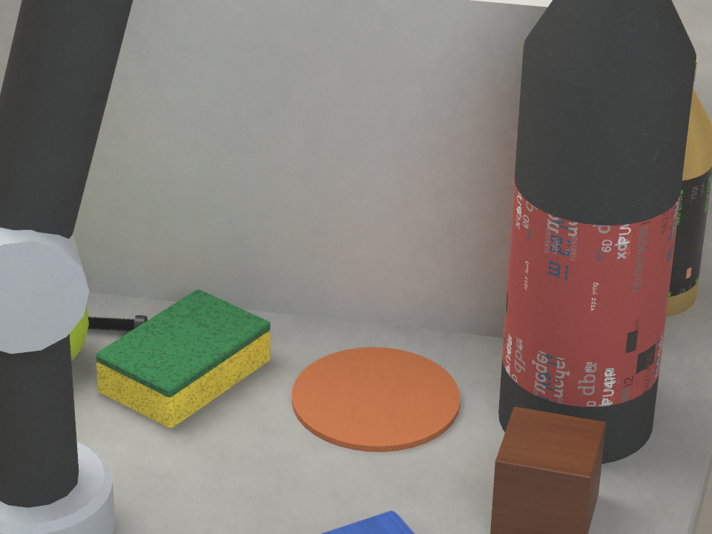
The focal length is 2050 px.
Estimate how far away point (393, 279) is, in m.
1.23
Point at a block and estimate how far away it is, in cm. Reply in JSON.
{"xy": [546, 474], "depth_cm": 105.1}
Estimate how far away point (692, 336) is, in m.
1.24
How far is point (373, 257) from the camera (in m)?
1.22
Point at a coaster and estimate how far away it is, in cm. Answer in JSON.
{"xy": [375, 399], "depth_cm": 117.6}
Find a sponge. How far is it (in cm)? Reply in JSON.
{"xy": [183, 357], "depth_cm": 116.5}
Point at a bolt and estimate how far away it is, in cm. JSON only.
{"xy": [116, 323], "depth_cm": 122.9}
